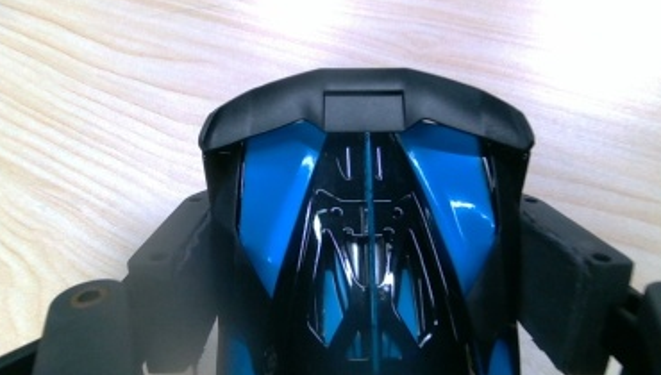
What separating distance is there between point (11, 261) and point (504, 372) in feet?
0.57

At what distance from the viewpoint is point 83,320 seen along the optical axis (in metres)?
0.06

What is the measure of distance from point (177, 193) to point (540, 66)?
163 mm

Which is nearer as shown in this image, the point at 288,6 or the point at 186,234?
the point at 186,234

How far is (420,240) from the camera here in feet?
0.24

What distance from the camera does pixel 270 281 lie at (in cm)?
7.5

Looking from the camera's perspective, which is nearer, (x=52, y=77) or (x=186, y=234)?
(x=186, y=234)

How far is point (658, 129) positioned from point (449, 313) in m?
0.14

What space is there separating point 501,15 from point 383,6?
0.06 metres

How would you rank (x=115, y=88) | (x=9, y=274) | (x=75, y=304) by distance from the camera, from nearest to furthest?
(x=75, y=304)
(x=9, y=274)
(x=115, y=88)

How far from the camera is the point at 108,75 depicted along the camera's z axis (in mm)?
193

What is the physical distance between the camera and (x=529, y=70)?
0.17 m

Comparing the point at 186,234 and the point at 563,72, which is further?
the point at 563,72

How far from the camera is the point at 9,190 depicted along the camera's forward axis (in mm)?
165

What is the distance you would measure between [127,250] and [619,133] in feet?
0.63

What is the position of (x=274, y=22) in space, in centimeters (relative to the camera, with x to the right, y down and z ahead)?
(-2.9, -8.5, 19.9)

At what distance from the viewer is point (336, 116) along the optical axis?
0.246 ft

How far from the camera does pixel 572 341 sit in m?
0.07

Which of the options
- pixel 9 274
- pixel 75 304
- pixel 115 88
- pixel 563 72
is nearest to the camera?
pixel 75 304

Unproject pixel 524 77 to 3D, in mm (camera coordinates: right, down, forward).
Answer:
(83, -47, 167)

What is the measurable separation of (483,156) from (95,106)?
7.16 inches

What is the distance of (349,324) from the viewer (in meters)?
0.07

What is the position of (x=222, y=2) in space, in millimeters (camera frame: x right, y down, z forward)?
(-59, -102, 212)
